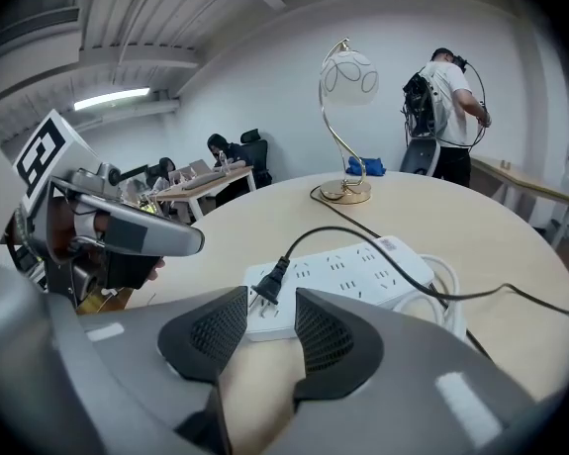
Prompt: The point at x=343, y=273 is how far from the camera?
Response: around 0.156 metres

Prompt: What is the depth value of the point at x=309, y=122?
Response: around 1.408 metres

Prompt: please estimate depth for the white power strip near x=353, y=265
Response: around 0.162 metres

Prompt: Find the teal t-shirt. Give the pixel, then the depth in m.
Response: There isn't a teal t-shirt in this view.

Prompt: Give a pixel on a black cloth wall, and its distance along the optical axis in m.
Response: I can't tell, because I don't see any black cloth wall.

